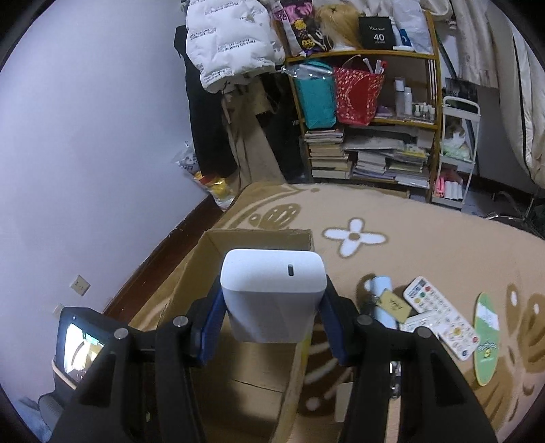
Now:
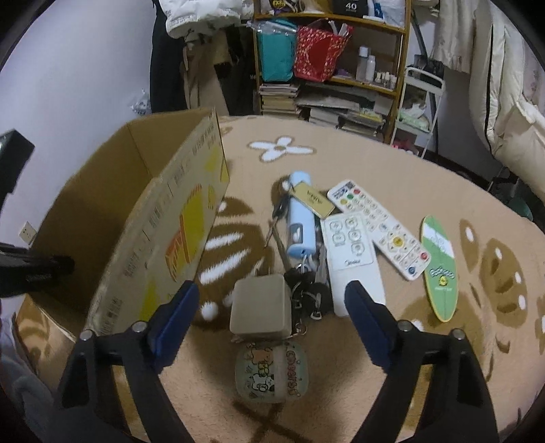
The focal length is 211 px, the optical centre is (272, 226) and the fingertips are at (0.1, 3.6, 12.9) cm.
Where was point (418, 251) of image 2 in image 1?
[471, 336]
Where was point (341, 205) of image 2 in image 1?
[415, 304]
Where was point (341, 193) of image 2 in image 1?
[415, 292]
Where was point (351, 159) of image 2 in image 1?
[419, 242]
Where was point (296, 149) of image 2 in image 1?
[370, 237]
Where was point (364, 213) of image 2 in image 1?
[433, 309]
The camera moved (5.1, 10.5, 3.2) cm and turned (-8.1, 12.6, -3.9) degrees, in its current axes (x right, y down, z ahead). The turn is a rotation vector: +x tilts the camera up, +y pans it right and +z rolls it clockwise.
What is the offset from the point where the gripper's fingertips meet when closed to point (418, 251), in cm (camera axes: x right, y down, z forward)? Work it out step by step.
Same point in image 1: (471, 336)
Lens distortion: too large to triangulate
Estimated depth ≈ 18.3 cm
Right of the camera ≈ 15.5 cm
Down from the camera ≈ 2.7 cm
Offset = (right, down, depth) - fingertips = (15.5, 2.7, 18.3) - (0.1, 3.6, 12.9) = (15.4, -0.9, 5.4) cm
If I closed now, would that point be between the fingertips? no
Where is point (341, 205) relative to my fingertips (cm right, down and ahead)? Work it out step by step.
Same point in image 1: (415, 304)
Lens distortion: too large to triangulate
Estimated depth ≈ 23.4 cm
Right of the camera ≈ 8.0 cm
Down from the camera ≈ -2.3 cm
Offset = (right, down, depth) - fingertips = (8.0, -2.3, 23.4) - (0.1, 3.6, 12.9) = (7.9, -5.9, 10.5) cm
If I closed now, would that point be between the fingertips? no
